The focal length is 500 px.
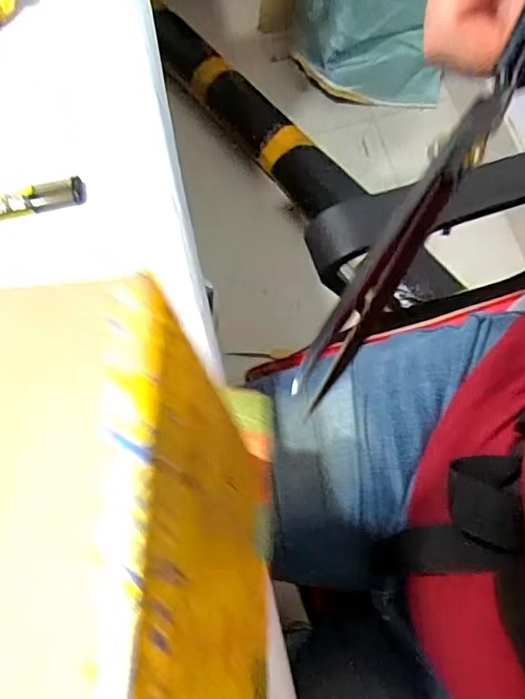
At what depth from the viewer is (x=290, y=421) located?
0.43 m

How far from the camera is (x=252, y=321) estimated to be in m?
1.14

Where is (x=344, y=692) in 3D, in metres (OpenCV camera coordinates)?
(0.069, 0.297, 0.391)

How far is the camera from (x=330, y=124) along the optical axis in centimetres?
133.7

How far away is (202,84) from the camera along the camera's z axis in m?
1.27

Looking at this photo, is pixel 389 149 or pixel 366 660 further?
pixel 389 149

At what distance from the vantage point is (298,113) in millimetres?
1313

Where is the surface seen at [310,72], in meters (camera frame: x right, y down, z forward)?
(0.095, -0.618, 1.360)

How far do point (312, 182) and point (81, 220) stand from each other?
91.2cm

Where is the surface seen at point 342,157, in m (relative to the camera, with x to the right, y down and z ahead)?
(0.167, -0.410, 1.294)

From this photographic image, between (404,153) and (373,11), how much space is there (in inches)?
11.10

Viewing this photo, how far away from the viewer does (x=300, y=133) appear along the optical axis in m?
1.25

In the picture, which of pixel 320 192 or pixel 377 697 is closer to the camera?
pixel 377 697

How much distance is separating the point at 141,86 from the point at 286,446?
12.73 inches

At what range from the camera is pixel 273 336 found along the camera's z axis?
45.33 inches

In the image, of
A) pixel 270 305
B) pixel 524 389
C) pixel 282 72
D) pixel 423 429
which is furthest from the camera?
pixel 282 72

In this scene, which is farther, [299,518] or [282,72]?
[282,72]

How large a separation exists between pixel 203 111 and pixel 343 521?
1.13 metres

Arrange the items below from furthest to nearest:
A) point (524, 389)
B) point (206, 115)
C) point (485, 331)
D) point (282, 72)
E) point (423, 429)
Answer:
point (282, 72)
point (206, 115)
point (485, 331)
point (423, 429)
point (524, 389)

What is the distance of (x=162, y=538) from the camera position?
0.352 ft

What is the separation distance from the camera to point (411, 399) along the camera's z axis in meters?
0.42

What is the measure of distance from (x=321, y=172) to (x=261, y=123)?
0.20 metres

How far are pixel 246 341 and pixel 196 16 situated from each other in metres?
1.24
